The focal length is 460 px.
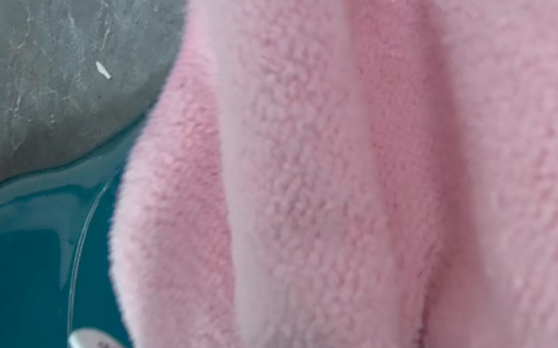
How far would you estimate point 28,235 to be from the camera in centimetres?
17.9

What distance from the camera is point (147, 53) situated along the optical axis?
0.188 metres

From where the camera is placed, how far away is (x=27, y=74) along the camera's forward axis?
22.3 centimetres

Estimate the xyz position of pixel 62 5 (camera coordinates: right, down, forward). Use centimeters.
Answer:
(-8.7, -6.6, 20.6)

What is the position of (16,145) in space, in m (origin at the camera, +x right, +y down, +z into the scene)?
(-0.115, -0.014, 0.236)

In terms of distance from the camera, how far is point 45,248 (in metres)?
0.176

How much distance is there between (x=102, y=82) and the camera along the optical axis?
0.203m

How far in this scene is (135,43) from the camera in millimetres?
190

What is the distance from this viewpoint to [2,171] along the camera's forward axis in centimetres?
24.4

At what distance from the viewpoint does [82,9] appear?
20.0 cm

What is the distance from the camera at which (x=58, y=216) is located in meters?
0.175
